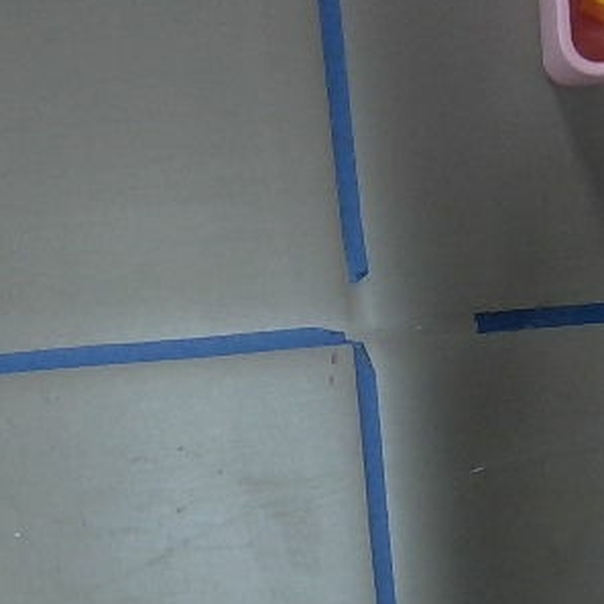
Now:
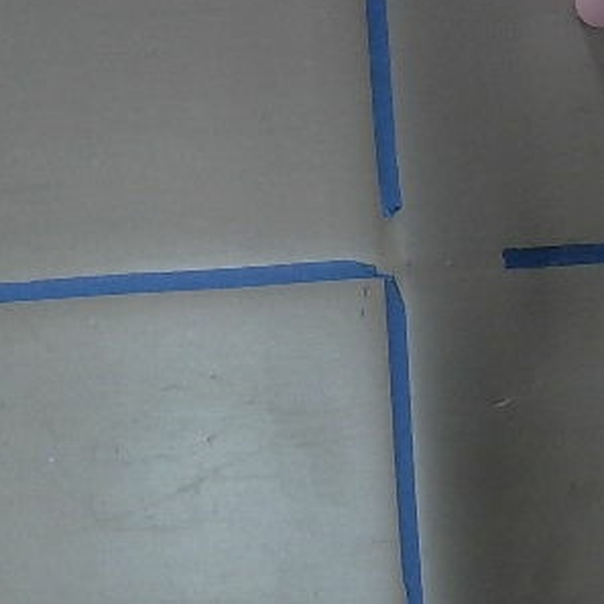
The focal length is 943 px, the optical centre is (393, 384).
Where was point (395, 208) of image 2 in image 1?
[362, 274]
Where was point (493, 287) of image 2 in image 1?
[465, 352]
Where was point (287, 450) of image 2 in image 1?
[259, 520]
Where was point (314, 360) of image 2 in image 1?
[283, 430]
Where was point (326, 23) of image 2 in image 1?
[285, 84]
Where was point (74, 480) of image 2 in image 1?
[42, 555]
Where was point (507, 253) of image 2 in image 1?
[479, 317]
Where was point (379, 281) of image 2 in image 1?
[347, 348]
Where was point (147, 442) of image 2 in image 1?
[115, 515]
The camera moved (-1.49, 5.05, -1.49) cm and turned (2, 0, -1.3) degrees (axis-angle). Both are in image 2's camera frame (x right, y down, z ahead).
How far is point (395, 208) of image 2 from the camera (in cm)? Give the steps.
In image 1: (362, 274)
Lens distortion: small
Corrected for the turn = (362, 274) rotated by (-2, 0, 1.3) degrees = (364, 307)
Shift in y = 307 - 208 = 99 px
Pixels from centre = 307 - 384 = -77 px
Depth = (focal length * move down - pixels from centre * move ahead) / shift = (943 * 5.05 - (-77) * (-1.49)) / 99 = (4762.15 - 114.73) / 99 = 4647.42 / 99 = 46.9 cm
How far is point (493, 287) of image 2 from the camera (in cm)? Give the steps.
In image 1: (465, 352)
Lens distortion: small
Corrected for the turn = (465, 352) rotated by (-2, 0, 1.3) degrees = (465, 387)
Shift in y = 387 - 287 = 100 px
Pixels from centre = 387 - 384 = 3 px
Depth = (focal length * move down - pixels from centre * move ahead) / shift = (943 * 5.05 - 3 * (-1.49)) / 100 = (4762.15 - (-4.47)) / 100 = 4766.62 / 100 = 47.7 cm
